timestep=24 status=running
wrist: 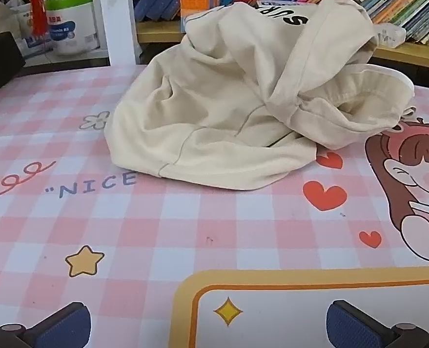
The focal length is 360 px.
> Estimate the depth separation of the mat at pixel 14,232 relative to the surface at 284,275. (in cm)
Roughly 3.2 cm
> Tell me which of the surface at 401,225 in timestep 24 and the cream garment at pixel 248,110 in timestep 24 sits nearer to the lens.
The surface at 401,225 in timestep 24
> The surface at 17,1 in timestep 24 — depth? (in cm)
Roughly 57.1 cm
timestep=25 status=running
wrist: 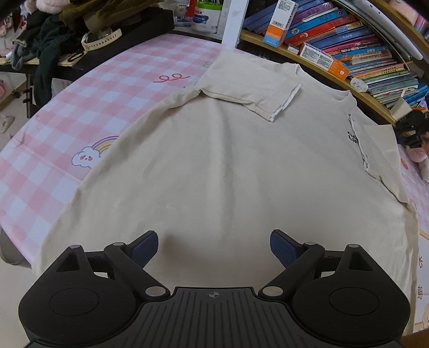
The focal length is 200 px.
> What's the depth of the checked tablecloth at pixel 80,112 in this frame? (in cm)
Roughly 22.9 cm
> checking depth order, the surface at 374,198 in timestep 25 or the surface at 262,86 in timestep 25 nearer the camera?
The surface at 374,198 in timestep 25
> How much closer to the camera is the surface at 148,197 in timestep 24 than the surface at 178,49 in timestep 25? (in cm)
11.6 cm
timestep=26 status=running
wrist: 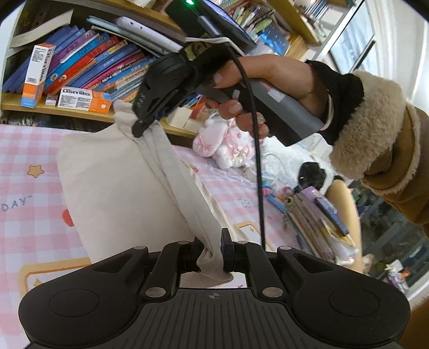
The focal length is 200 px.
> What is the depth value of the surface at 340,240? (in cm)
Roughly 48.1 cm
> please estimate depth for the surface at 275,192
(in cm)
Roughly 69.0 cm
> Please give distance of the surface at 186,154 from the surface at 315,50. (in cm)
Roughly 70.9 cm
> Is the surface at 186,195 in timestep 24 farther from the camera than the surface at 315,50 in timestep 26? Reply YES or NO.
NO
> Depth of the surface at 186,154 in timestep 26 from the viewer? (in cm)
Roughly 59.8 cm
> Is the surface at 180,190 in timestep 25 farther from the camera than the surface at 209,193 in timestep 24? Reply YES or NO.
NO
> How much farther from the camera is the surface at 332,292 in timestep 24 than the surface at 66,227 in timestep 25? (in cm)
4.4 cm
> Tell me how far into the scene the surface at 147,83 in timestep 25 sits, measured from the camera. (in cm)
Roughly 28.3 cm
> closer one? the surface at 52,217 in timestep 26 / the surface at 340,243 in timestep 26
The surface at 52,217 in timestep 26
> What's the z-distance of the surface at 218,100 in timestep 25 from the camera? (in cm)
Roughly 28.1 cm
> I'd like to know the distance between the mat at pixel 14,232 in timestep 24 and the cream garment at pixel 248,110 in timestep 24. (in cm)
Roughly 21.3 cm
